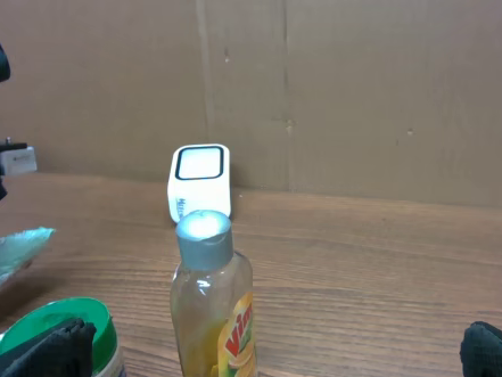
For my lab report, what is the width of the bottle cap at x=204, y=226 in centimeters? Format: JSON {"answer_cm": 3}
